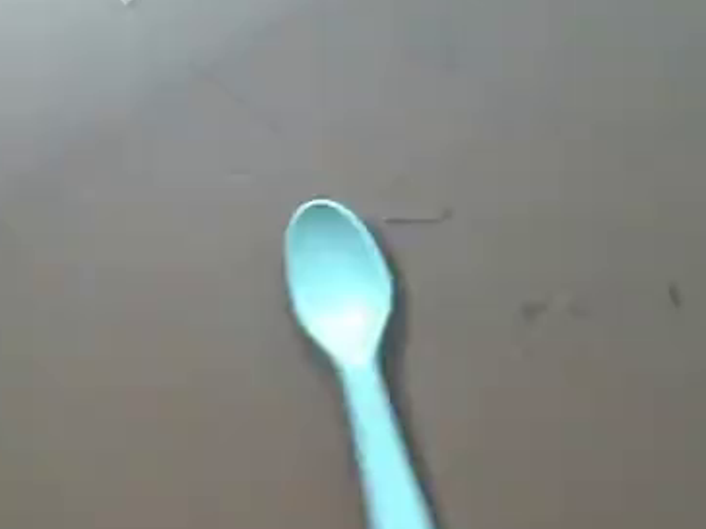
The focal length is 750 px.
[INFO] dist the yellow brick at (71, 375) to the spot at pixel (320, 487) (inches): no yellow brick in this image
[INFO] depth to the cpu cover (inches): not visible
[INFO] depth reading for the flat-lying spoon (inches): 10.7
